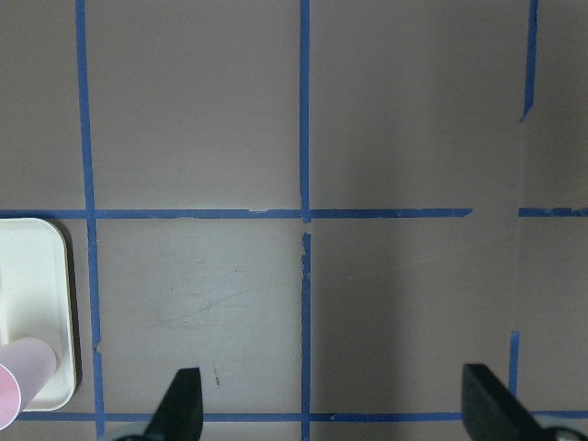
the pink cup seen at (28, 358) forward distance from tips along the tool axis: 0.268 m
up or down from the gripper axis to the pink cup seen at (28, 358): down
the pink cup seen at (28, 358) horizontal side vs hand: left
